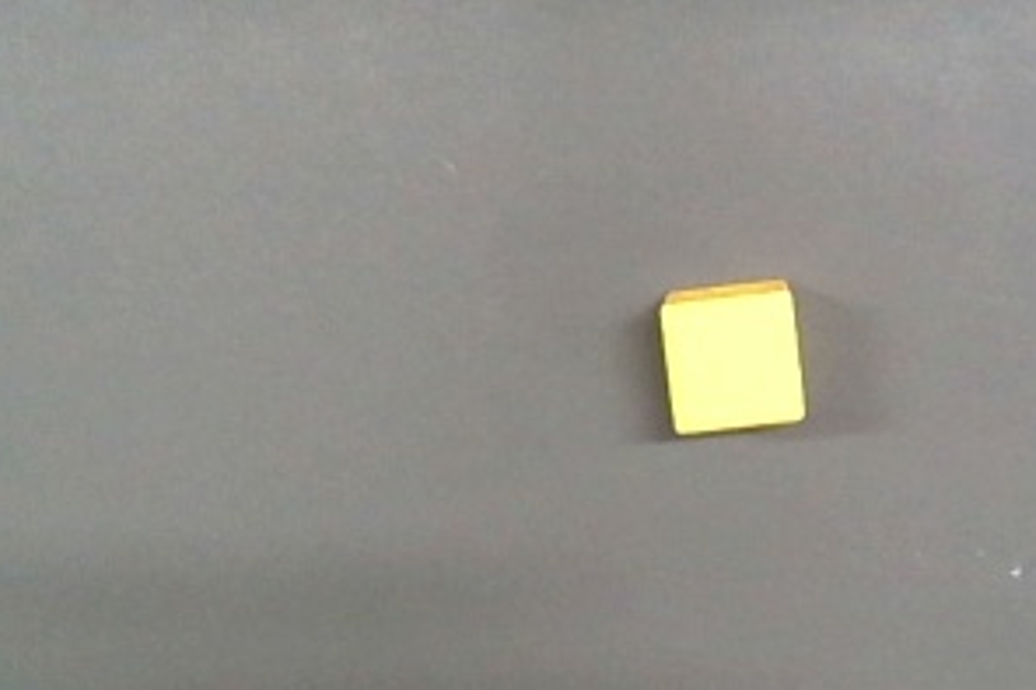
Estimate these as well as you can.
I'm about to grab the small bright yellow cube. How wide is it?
It measures about 5.1 centimetres.

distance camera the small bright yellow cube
Maybe 50.9 centimetres.

